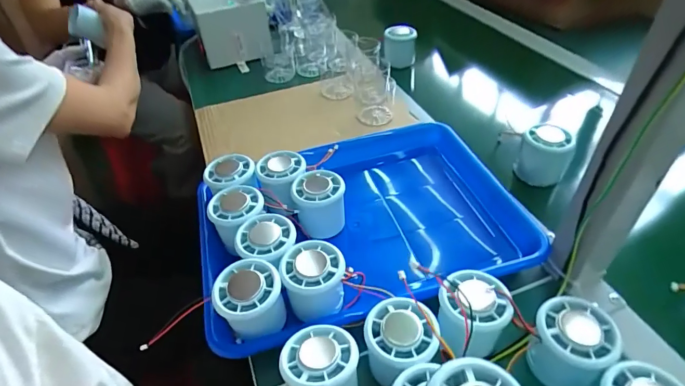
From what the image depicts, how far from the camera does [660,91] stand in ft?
0.856

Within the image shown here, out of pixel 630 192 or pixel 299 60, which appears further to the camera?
pixel 299 60

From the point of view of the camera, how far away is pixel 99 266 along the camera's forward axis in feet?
1.900

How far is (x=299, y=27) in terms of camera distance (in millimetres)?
778

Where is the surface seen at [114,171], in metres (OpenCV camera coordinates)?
(-0.620, -0.057, 1.111)

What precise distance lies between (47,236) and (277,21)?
553mm

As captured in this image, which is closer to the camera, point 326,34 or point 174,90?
point 326,34

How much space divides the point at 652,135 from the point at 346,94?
465 mm

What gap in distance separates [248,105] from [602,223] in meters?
0.524

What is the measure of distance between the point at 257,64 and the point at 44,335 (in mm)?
615

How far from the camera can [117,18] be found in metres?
0.686

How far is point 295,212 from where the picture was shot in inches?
16.42

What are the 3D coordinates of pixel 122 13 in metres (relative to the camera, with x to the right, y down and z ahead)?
(-0.379, -0.310, 0.707)

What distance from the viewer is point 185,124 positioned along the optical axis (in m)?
1.138

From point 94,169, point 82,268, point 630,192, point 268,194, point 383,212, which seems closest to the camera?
point 630,192

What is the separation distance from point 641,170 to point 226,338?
1.153 feet

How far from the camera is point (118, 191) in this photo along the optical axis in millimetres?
1113

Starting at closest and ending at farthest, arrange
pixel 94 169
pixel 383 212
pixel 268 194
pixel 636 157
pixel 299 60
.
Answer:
1. pixel 636 157
2. pixel 268 194
3. pixel 383 212
4. pixel 299 60
5. pixel 94 169

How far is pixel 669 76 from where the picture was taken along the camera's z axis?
0.833ft

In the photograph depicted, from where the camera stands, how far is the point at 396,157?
1.814 feet

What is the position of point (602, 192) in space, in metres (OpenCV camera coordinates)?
(0.200, -0.001, 0.316)

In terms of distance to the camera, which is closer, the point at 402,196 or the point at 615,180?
the point at 615,180
